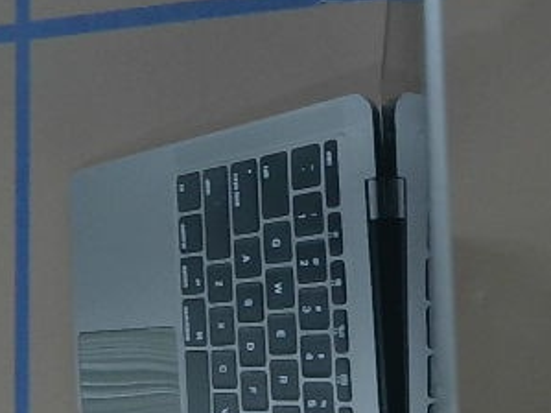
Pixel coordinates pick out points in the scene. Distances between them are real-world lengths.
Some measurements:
Distance from the point at x=290, y=316 to the point at x=124, y=360? Around 4.2 inches.
At what distance from the camera does the point at x=303, y=308 appear? Around 15.4 inches.
What is the true 3D distance from the point at x=316, y=34 to the point at x=511, y=192? Around 4.8 inches.
How far into the scene is the point at x=124, y=360, counting from the camera? Around 17.9 inches.
